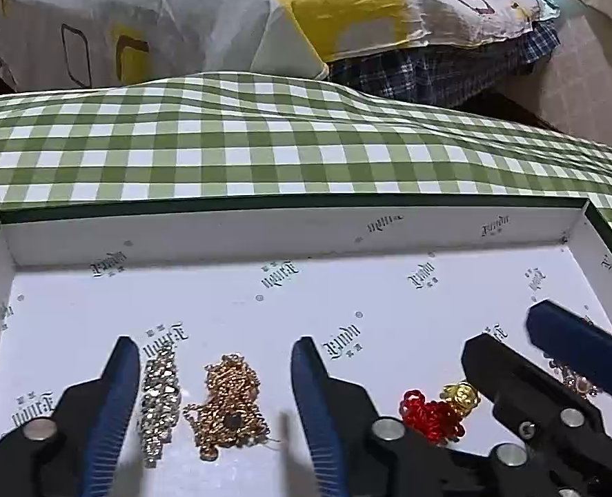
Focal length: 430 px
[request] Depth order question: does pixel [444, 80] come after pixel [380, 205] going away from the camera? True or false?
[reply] true
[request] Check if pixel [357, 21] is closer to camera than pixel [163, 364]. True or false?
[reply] false
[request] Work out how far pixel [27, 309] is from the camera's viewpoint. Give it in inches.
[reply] ~6.0 inches
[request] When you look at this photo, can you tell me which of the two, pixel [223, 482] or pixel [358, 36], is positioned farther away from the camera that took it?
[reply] pixel [358, 36]
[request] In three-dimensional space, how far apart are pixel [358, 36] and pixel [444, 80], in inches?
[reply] ~12.8 inches
